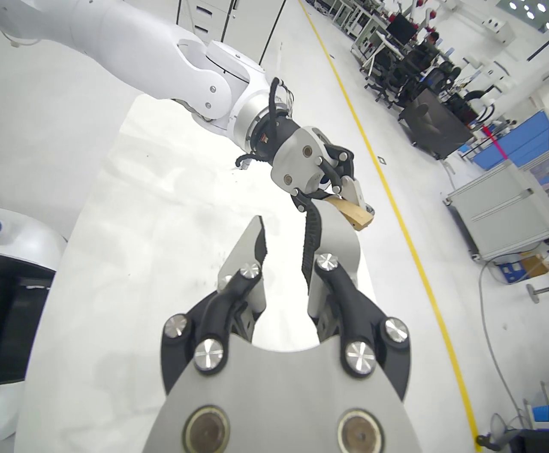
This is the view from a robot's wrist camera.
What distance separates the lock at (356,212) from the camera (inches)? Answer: 7.7 inches
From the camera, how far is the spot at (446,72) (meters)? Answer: 3.007 meters
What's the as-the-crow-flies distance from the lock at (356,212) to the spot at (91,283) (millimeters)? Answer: 375 millimeters
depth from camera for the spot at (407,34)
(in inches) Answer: 140.3 inches
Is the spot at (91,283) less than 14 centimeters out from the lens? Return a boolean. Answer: false
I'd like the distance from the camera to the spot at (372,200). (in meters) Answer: 1.917 meters
